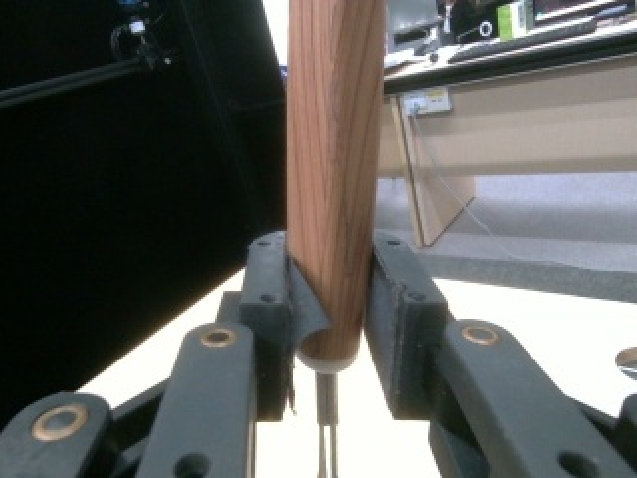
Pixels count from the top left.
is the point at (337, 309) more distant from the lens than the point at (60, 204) no
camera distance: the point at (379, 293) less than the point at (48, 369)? yes
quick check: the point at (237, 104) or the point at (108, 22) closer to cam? point at (108, 22)
